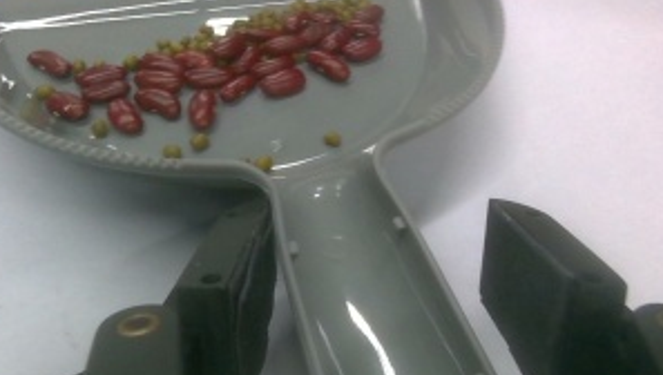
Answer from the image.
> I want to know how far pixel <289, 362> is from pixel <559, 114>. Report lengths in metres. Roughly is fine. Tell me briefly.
Roughly 0.13m in a straight line.
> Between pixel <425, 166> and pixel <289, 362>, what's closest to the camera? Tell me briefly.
Pixel <289, 362> sits closer.
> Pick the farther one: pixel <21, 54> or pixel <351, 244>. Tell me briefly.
It's pixel <21, 54>.
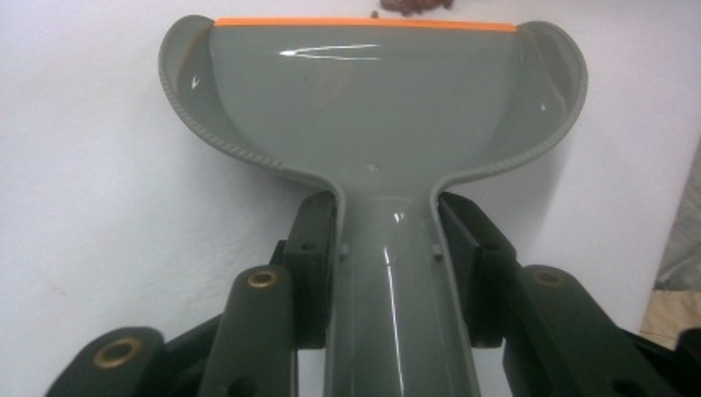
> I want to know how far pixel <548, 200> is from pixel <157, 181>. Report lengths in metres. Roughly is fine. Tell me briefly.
Roughly 0.18m in a straight line.
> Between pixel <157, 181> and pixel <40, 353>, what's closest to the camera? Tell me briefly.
Pixel <40, 353> sits closer.
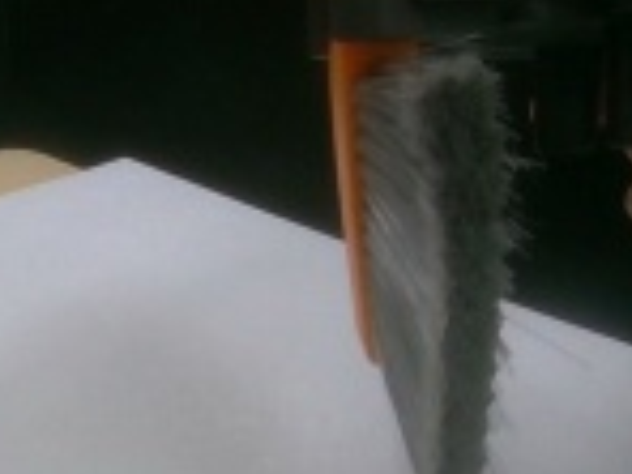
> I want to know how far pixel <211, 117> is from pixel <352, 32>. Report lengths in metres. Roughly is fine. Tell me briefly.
Roughly 0.97m in a straight line.
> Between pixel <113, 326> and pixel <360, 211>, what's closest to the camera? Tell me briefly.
Pixel <360, 211> sits closer.
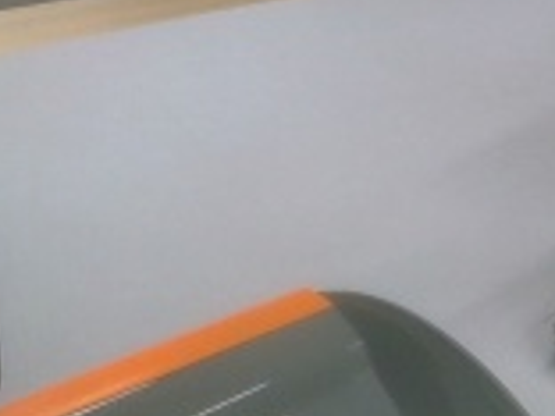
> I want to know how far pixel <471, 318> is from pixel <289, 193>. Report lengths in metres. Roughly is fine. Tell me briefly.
Roughly 0.09m in a straight line.
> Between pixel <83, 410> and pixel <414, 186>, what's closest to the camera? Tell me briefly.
Pixel <83, 410> sits closer.
